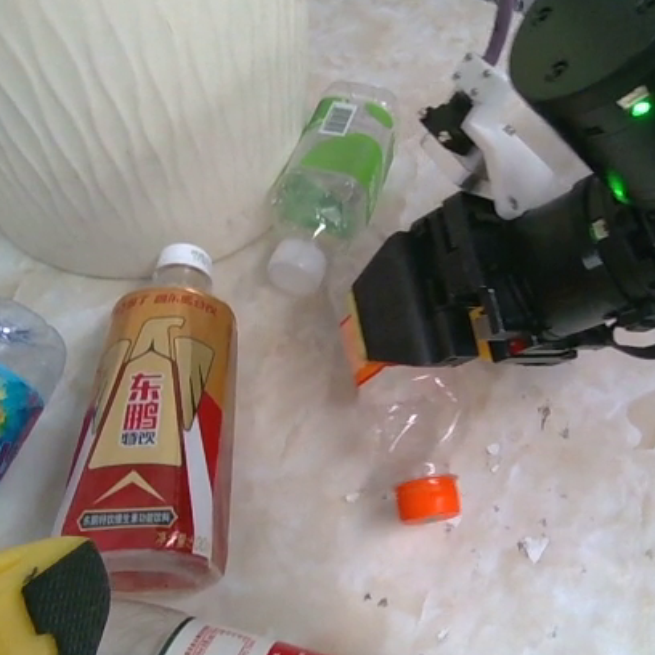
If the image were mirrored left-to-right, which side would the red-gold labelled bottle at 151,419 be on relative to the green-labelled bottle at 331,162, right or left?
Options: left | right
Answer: right
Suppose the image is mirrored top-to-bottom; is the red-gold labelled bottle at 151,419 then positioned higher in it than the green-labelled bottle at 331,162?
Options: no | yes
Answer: yes
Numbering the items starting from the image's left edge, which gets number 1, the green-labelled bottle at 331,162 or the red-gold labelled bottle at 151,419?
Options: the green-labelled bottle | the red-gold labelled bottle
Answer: the red-gold labelled bottle
